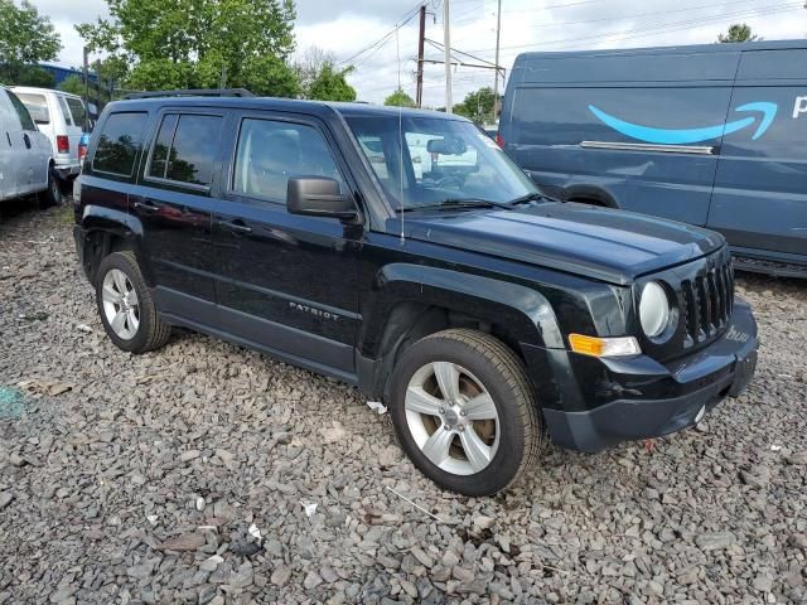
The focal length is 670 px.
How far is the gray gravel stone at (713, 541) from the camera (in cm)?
287.1
